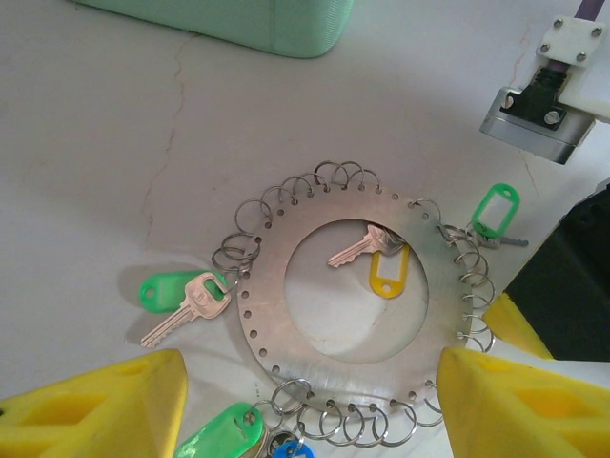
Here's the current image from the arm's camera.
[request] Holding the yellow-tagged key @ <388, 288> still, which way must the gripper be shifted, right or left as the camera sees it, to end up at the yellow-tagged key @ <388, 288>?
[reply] Right.
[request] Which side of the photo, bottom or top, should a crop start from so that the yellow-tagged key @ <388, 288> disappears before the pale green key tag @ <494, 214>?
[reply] Bottom.
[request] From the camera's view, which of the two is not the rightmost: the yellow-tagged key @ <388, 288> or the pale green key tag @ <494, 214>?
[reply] The yellow-tagged key.
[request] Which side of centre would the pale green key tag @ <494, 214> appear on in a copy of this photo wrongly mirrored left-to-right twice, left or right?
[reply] Right.
